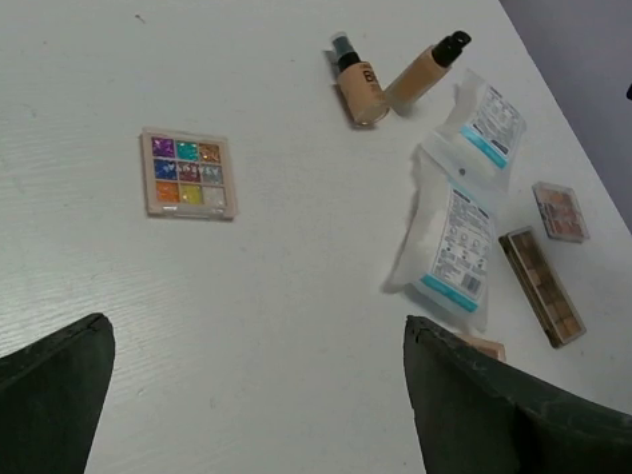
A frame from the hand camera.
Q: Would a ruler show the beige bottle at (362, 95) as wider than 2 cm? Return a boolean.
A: True
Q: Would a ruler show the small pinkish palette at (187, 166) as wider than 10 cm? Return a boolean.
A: False
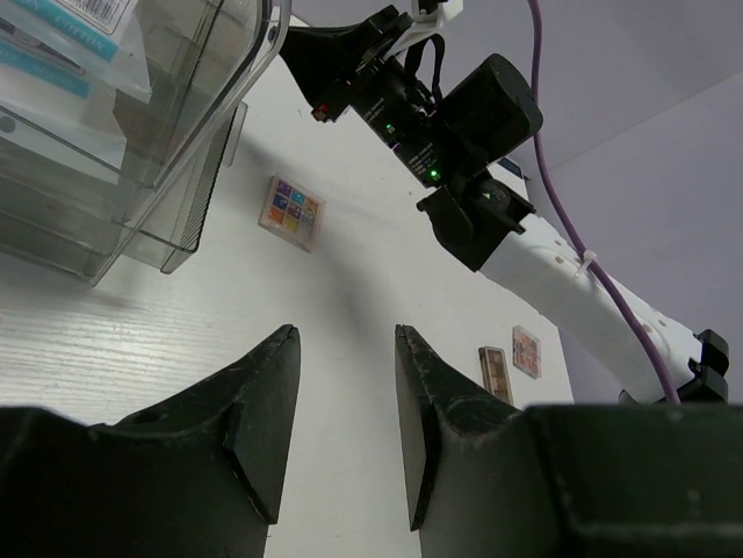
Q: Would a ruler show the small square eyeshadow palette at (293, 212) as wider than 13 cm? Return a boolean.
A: False
